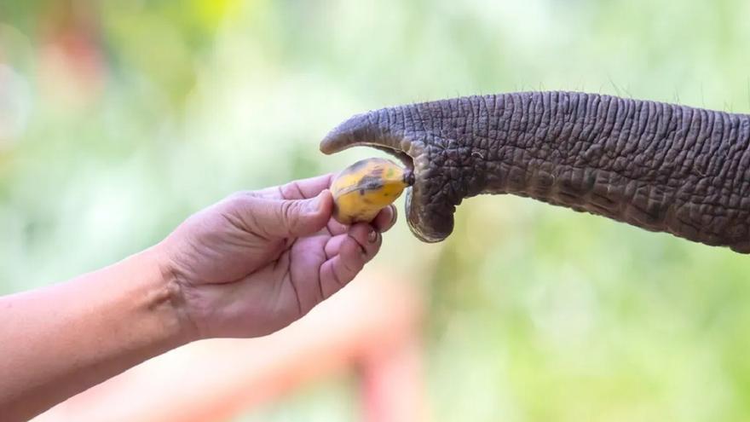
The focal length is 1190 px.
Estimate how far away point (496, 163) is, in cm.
75.1
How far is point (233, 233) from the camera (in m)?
0.839
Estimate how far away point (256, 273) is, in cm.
88.3
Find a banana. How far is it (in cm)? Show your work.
Pixel: (367, 189)
Edge pixels: (333, 209), (409, 170)
Span in the image = √((409 - 333)² + (209 - 170)²) = 85 px
Real span ≈ 5.5 cm
Distance = focal length · real span / span in the image = 1190 · 5.5 / 85 = 77.0 cm
